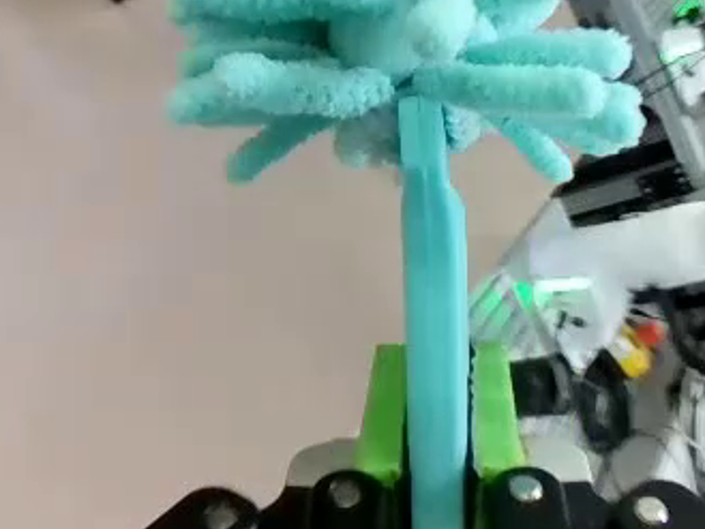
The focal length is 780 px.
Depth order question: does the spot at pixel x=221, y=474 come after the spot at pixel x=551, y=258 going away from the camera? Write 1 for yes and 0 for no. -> 0
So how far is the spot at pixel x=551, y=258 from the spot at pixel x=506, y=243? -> About 308 millimeters apart.
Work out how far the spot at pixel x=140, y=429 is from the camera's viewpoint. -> About 481 millimeters.
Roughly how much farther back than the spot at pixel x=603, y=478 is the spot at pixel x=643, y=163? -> Roughly 1064 millimeters farther from the camera.
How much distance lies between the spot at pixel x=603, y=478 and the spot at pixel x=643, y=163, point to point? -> About 1343 millimeters, straight-line.
